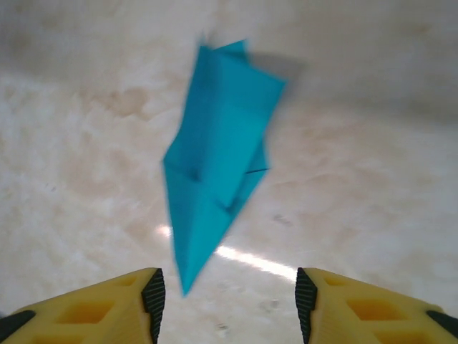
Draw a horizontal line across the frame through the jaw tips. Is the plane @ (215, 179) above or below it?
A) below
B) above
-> B
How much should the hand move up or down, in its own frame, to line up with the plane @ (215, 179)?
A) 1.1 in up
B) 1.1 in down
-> B
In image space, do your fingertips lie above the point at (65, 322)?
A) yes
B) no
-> A
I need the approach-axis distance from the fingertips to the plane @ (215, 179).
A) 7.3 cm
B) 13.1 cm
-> B
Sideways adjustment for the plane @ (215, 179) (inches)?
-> 0.4 in left
